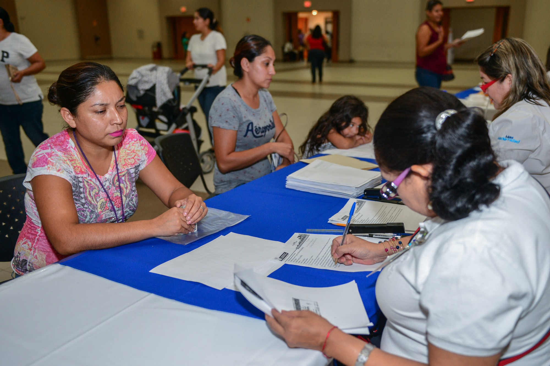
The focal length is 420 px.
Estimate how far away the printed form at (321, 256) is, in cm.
121.5
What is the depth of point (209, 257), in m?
1.17
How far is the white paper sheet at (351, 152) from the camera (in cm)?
248.8
